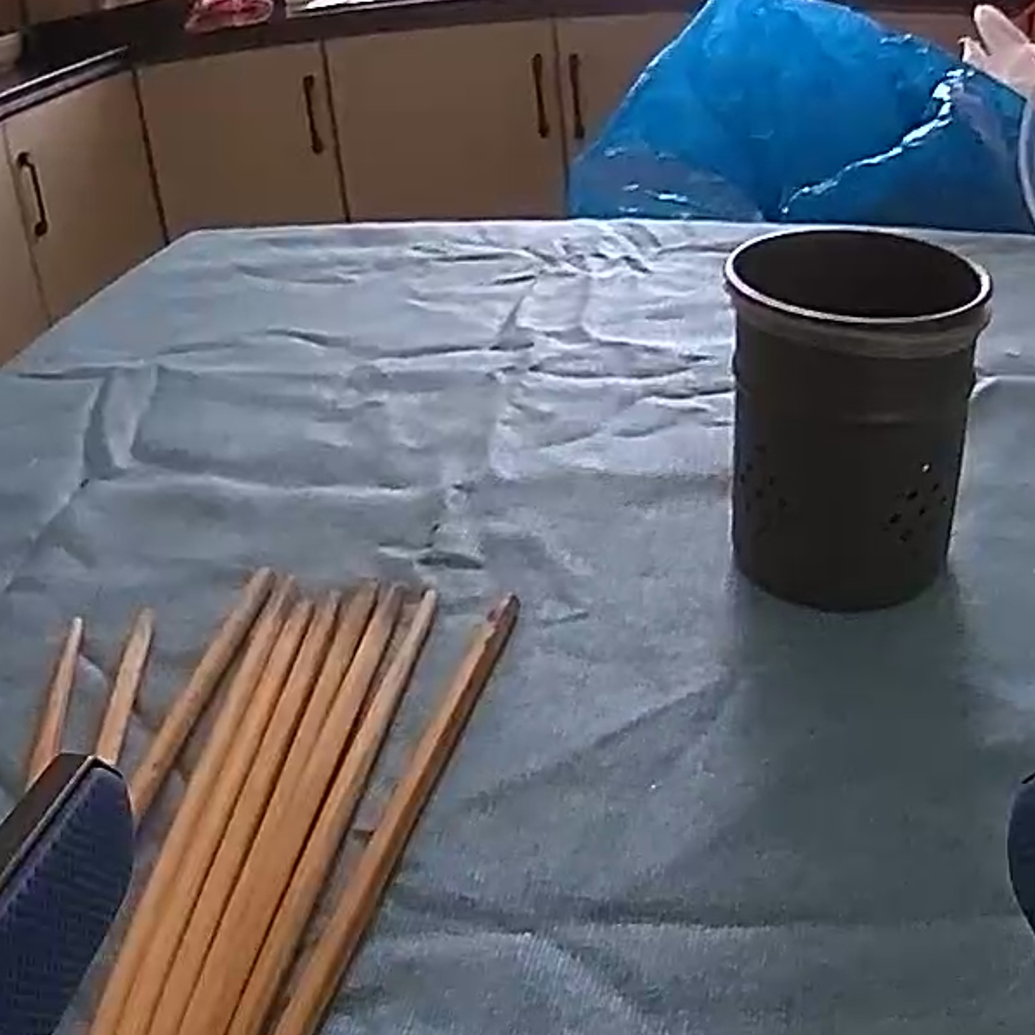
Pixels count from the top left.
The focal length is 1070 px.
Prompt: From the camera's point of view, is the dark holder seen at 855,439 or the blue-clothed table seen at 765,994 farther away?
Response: My answer is the dark holder.

